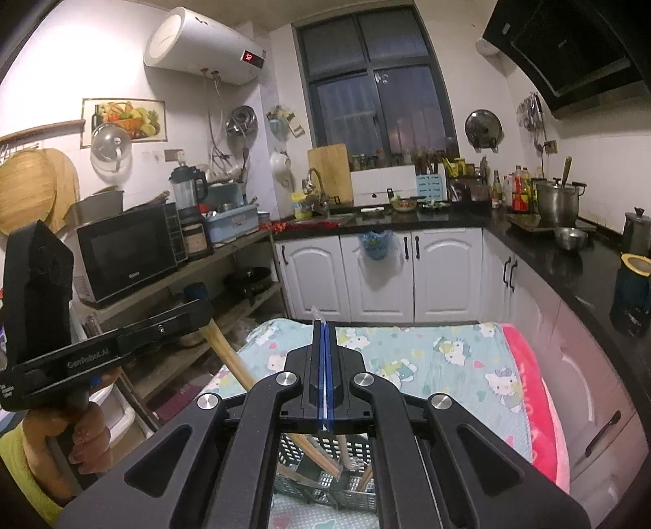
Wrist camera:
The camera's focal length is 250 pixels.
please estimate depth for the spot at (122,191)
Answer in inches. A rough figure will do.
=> 26 inches
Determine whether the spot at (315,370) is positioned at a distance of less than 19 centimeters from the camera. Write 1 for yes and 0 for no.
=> 1
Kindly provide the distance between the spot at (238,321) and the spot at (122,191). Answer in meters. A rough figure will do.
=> 0.85 meters
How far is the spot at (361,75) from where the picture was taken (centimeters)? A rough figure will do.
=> 160 centimeters
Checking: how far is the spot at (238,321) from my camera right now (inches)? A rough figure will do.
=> 48 inches
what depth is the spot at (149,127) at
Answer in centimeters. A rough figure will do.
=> 100 centimeters
